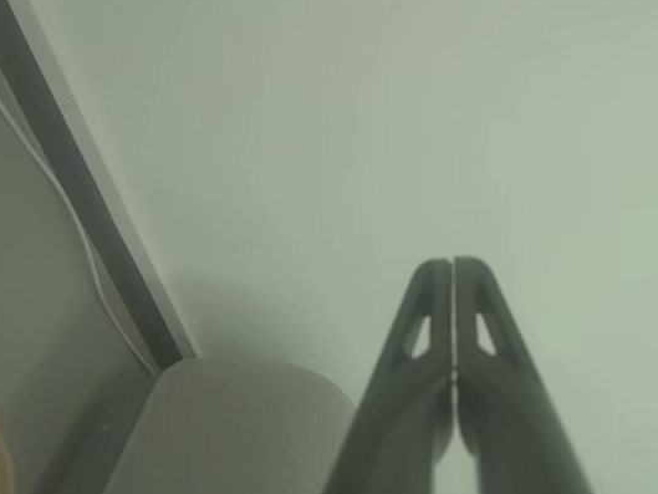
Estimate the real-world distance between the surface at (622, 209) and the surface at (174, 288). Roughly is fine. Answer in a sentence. The 3D distance between the surface at (622, 209) and the surface at (174, 288) comes to 599 millimetres.
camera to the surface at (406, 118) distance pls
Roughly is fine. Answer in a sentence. The estimated depth of the surface at (406, 118) from the camera is 658 millimetres.
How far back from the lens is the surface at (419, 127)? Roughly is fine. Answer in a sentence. Relative to the camera, the surface at (419, 127) sits at a depth of 661 millimetres.
